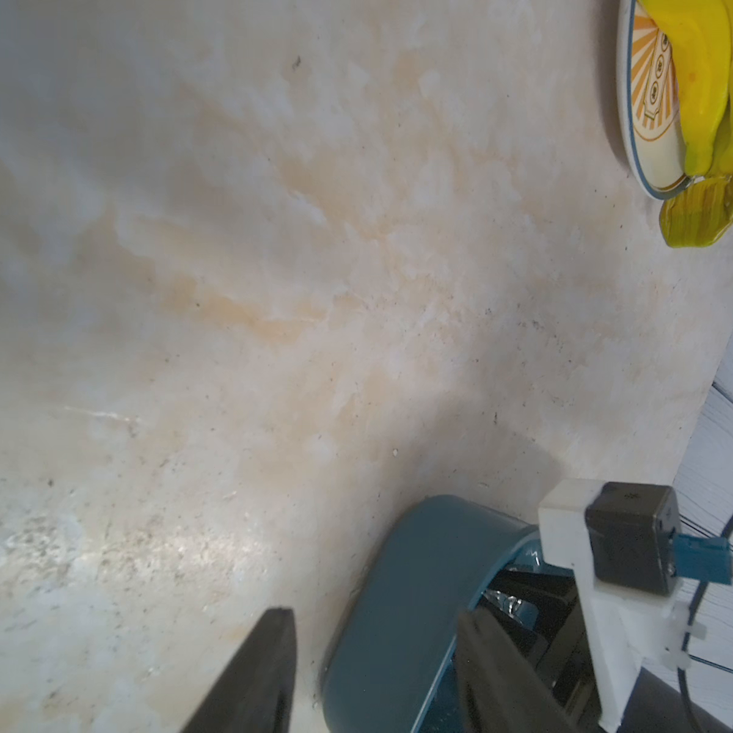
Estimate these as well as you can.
if the hand moves 0.5m straight ahead, does it still fall short of the round plate at (645, 80)
(Y/N)
Answer:
N
Would the gripper have to move left or right to meet the round plate at (645, 80)?
Answer:
Right
